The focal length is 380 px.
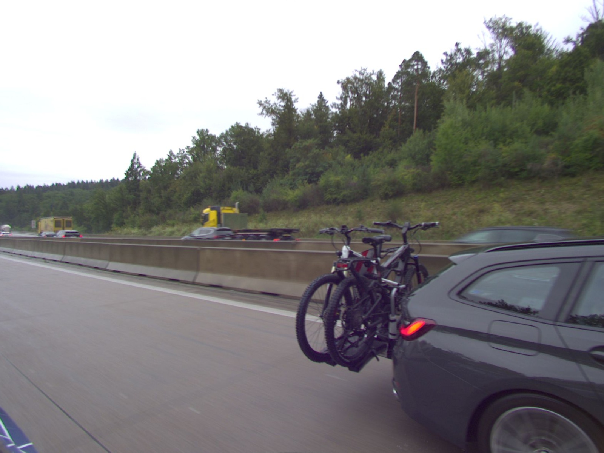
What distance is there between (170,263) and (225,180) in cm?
6604

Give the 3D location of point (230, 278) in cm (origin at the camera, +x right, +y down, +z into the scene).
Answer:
(-184, 129, 955)

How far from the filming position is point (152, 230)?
61976 mm

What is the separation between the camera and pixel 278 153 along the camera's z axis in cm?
7635

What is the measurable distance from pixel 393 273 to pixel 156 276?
33.8 feet

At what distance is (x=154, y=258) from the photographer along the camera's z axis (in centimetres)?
1207

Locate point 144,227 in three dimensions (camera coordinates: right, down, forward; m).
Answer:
(-27.39, 0.06, 64.65)

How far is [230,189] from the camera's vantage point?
251 feet

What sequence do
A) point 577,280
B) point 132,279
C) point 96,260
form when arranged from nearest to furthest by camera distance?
point 577,280 < point 132,279 < point 96,260

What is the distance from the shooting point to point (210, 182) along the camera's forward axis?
78.7m

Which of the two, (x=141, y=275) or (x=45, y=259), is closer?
(x=141, y=275)

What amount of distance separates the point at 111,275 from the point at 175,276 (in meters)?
4.03

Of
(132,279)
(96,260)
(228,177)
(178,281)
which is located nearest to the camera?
(178,281)

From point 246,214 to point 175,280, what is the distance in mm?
17545

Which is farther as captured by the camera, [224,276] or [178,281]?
[178,281]

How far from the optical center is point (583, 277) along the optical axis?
119 inches

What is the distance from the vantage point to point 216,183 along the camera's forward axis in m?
74.7

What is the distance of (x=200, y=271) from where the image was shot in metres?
10.4

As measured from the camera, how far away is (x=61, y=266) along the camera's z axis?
17.5 m

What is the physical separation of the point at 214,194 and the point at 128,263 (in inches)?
2543

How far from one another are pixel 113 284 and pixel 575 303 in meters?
11.4

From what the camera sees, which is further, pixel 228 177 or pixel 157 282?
pixel 228 177

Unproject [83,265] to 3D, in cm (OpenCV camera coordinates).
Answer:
(-952, 164, 1612)
